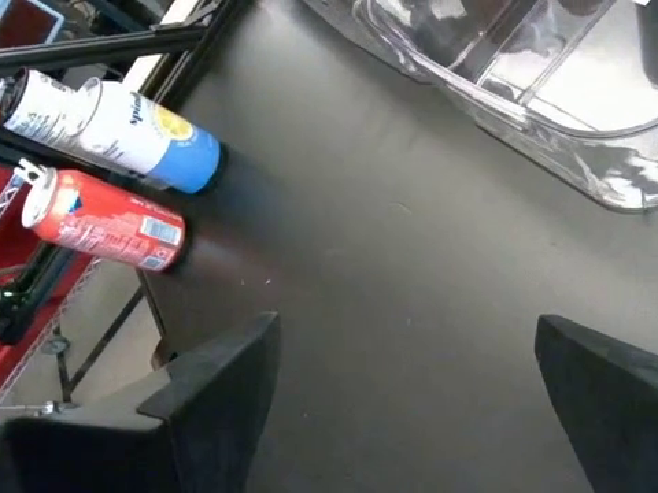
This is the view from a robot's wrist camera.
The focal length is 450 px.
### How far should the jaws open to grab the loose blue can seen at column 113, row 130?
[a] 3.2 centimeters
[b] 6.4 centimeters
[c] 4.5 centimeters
[b] 6.4 centimeters

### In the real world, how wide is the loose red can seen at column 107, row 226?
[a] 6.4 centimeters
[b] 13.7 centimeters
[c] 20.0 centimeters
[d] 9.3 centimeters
[a] 6.4 centimeters

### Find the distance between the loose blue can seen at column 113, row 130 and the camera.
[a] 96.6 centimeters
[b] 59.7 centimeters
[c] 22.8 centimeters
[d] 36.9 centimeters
[d] 36.9 centimeters

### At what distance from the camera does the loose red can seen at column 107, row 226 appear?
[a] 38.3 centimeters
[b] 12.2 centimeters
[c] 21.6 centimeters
[a] 38.3 centimeters

